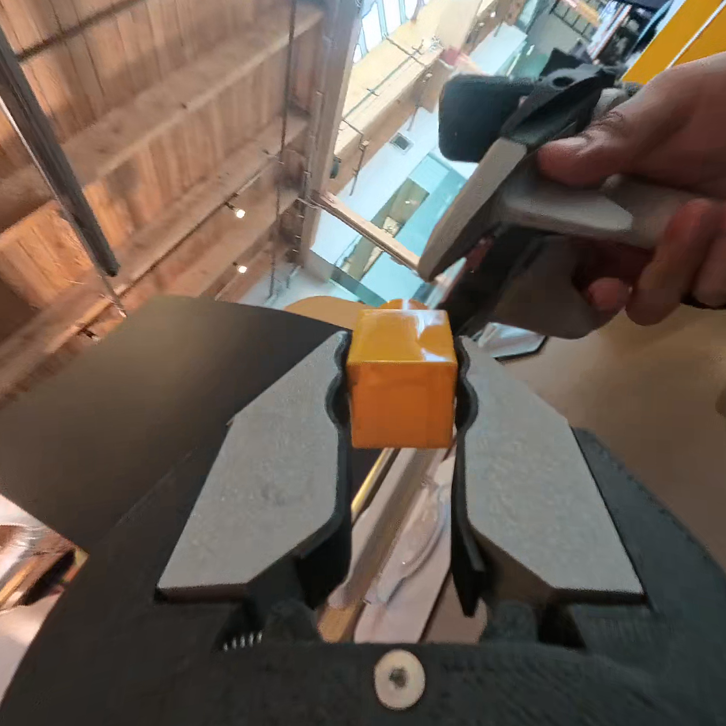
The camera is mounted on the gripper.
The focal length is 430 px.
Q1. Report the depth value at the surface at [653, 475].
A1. 20.9 cm

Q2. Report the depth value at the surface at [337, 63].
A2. 480.2 cm

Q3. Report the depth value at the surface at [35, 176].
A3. 307.6 cm

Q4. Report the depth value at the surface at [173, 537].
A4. 7.2 cm

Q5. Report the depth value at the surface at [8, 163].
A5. 297.6 cm

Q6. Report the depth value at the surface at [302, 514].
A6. 7.4 cm

